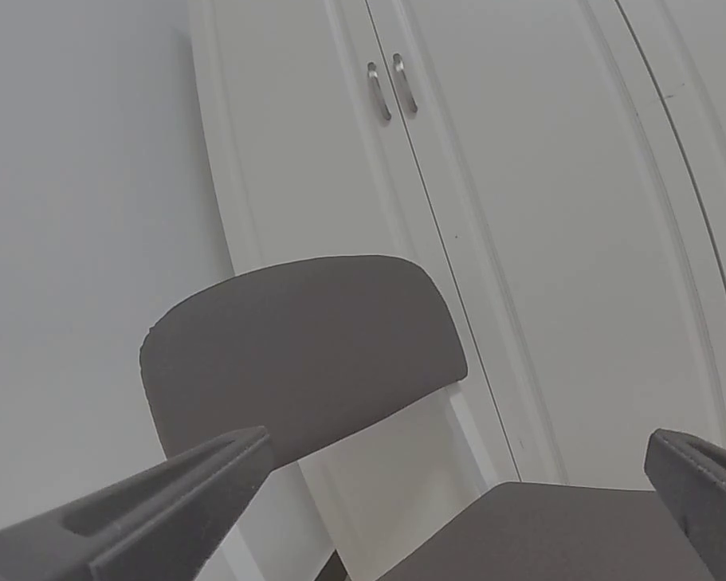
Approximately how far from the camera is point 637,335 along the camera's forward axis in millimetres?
529

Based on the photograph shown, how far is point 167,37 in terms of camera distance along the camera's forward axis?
1053 millimetres

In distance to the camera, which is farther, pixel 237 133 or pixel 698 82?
pixel 237 133

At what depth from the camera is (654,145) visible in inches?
19.00

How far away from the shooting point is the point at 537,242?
1.878ft

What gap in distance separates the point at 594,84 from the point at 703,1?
253 millimetres

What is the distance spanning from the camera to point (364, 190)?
0.67 m

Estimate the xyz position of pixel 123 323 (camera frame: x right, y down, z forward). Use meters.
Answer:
(-0.472, 0.072, 0.785)

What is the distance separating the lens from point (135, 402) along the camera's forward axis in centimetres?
75.9

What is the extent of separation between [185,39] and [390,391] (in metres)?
1.22

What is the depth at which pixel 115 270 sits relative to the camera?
0.80 m

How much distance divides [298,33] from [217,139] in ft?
0.84

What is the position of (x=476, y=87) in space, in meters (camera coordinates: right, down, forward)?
(0.169, -0.317, 0.577)

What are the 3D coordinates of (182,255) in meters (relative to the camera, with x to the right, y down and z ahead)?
(-0.433, -0.075, 0.972)

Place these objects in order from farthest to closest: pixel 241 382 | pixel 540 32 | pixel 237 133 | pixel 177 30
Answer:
pixel 177 30
pixel 237 133
pixel 540 32
pixel 241 382

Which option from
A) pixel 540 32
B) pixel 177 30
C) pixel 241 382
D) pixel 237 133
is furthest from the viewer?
pixel 177 30

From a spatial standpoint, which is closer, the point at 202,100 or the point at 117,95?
the point at 202,100

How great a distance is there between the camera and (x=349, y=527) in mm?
758

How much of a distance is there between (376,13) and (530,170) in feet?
1.28

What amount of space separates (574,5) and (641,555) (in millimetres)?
735

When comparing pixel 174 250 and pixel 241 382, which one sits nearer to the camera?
pixel 241 382

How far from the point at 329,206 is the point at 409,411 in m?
0.36

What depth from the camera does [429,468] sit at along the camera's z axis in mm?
677
